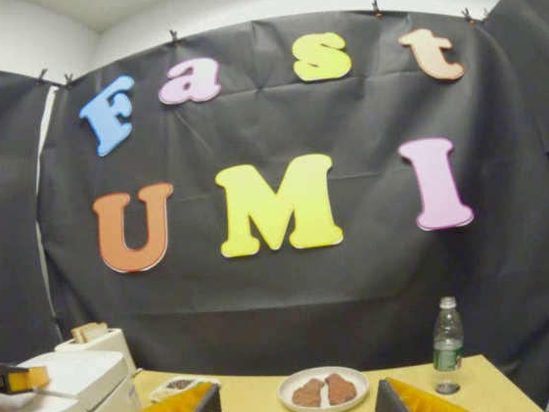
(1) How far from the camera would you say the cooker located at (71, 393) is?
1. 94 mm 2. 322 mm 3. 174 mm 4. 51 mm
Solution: 2
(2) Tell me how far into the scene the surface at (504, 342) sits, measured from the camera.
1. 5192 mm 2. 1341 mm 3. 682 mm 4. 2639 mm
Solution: 3
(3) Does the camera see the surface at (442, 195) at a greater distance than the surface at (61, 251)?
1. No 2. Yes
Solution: 1
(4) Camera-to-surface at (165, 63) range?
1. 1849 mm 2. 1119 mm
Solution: 2
